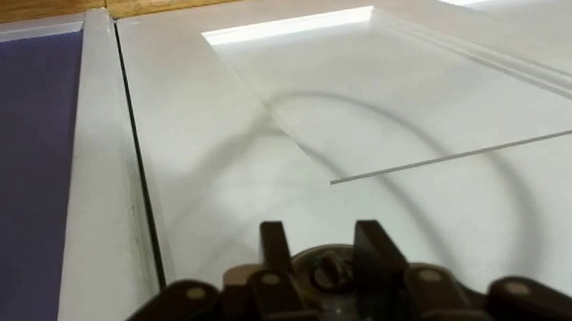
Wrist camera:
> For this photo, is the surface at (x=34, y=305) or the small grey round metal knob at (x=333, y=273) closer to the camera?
The small grey round metal knob at (x=333, y=273).
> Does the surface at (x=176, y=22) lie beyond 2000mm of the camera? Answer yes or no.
No.
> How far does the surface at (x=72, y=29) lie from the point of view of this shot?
874mm.
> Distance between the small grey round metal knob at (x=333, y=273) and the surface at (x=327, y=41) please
605mm.
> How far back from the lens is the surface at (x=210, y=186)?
363mm.
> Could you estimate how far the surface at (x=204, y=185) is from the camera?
366mm.
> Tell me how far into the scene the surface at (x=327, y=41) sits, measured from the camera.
746mm.
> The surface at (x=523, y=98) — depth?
508mm.
